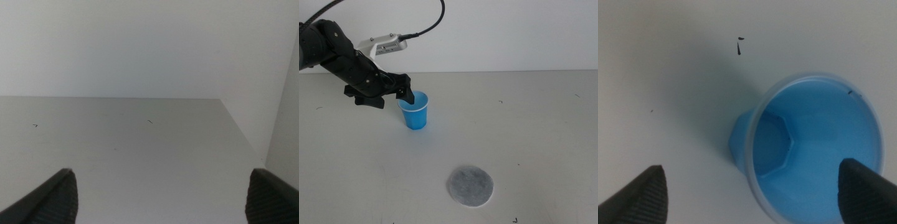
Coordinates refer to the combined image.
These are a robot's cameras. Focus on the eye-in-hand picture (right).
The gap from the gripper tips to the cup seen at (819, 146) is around 3 inches.
